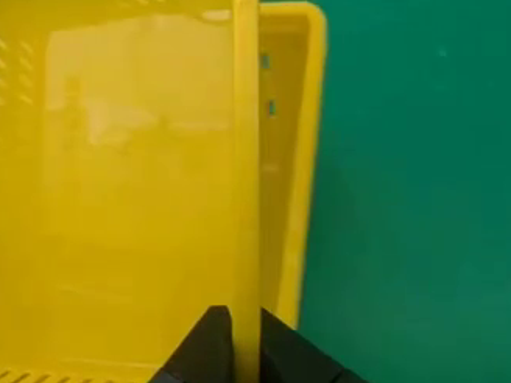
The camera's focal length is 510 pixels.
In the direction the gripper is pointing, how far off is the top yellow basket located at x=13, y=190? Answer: 58 millimeters
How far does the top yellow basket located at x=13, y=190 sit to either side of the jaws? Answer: 65 millimeters left
